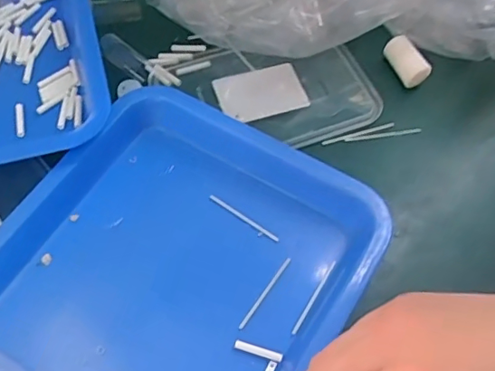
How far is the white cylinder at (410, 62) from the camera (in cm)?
45.1
